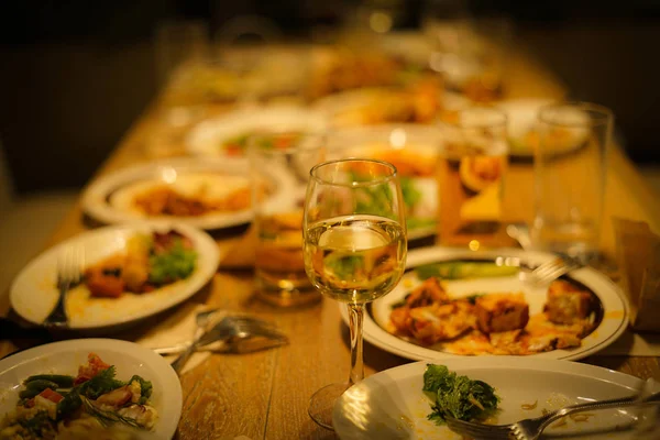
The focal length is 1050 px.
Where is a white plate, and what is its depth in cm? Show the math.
Pixel: (493, 286)
Endpoints: (341, 308), (627, 306)
Size in the image = sqrt((627 - 341)^2 + (308 - 306)^2) = 286 px
True size: about 25.7 cm
Depth = focal length * true size / size in the image = 1050 * 25.7 / 286 = 94.4 cm
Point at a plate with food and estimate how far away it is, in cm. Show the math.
Pixel: (493, 309)
Endpoints: (343, 311), (627, 311)
Size in the image = 627 - 343 = 284 px
True size: about 25.0 cm
Depth = focal length * true size / size in the image = 1050 * 25.0 / 284 = 92.4 cm
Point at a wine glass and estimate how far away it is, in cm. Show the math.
Pixel: (353, 249)
Endpoints: (331, 427), (360, 158)
Size in the image = sqrt((360 - 331)^2 + (427 - 158)^2) = 271 px
True size: about 21.3 cm
Depth = focal length * true size / size in the image = 1050 * 21.3 / 271 = 82.5 cm
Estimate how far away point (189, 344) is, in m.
0.94
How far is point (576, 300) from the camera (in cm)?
92.7
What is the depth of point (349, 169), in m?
0.87
